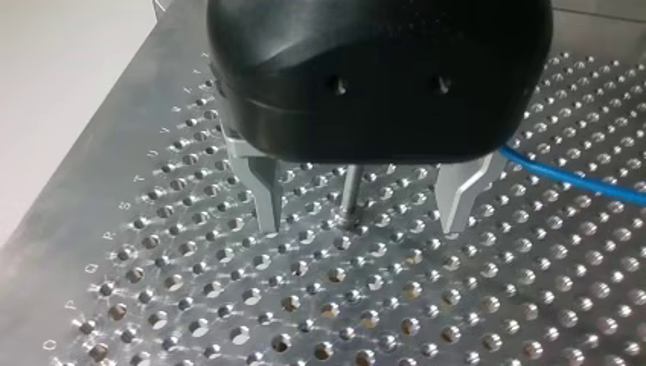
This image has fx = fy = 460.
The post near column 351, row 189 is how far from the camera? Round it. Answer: about 10 in
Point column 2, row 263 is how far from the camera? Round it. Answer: about 9 in
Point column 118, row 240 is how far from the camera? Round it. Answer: about 10 in
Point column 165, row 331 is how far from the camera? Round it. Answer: about 9 in
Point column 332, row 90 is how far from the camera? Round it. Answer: about 3 in
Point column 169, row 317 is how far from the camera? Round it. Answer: about 9 in
